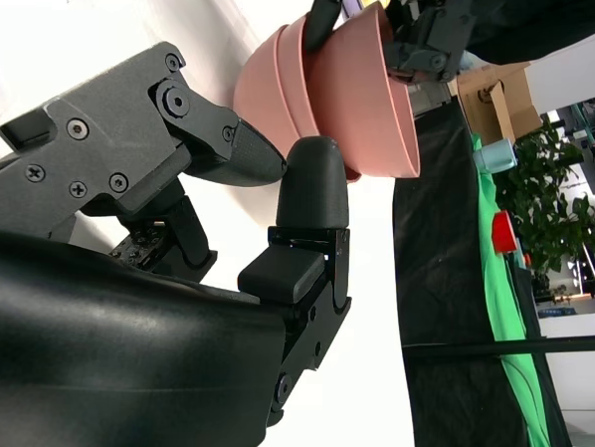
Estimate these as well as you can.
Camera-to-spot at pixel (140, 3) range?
247 mm.

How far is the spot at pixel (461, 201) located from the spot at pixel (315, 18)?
722 mm.

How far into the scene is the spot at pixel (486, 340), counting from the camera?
749 mm.

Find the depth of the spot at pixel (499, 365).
748 mm.

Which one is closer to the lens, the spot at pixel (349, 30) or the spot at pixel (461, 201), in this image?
The spot at pixel (349, 30).

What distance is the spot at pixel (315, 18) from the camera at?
271 mm.

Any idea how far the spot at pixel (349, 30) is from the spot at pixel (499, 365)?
723 mm.

